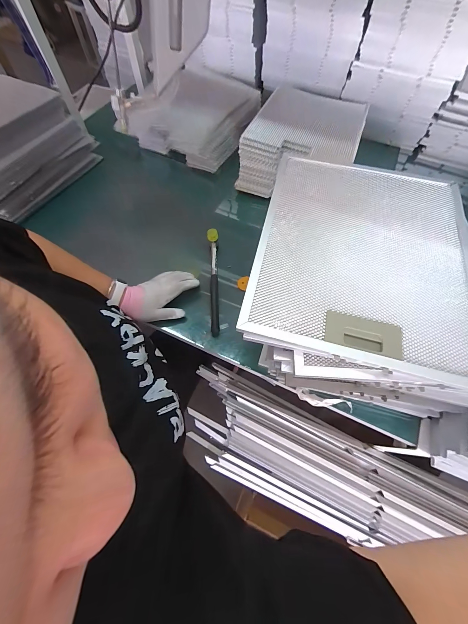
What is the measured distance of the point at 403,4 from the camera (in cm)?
59.2

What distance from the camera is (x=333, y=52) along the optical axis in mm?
728

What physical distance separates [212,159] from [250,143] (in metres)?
0.124

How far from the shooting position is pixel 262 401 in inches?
24.56

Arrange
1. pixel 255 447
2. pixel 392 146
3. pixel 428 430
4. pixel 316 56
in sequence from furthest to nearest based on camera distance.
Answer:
pixel 392 146 → pixel 316 56 → pixel 255 447 → pixel 428 430

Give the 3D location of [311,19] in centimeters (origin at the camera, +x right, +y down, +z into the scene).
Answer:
(21.3, -80.0, 67.7)

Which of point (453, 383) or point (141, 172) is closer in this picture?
point (453, 383)

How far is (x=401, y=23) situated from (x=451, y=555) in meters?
1.051

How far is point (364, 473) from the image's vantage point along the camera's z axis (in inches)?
22.03

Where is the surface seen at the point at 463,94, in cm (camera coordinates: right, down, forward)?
(62.5, -59.2, 67.5)

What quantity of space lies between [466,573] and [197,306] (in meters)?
0.800

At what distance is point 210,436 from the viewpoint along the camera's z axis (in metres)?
0.636

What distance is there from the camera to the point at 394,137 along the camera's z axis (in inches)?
32.33

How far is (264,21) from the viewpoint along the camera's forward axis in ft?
2.385

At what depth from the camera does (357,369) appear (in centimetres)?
29.3

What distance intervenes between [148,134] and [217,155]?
205 mm

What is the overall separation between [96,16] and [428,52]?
123.2 cm

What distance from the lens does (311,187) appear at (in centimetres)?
43.1

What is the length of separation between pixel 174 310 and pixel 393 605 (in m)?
0.474

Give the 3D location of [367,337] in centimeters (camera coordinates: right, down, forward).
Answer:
(15.2, 2.9, 29.4)

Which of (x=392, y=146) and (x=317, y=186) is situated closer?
(x=317, y=186)

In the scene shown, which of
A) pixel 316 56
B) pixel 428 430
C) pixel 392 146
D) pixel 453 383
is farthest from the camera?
pixel 392 146
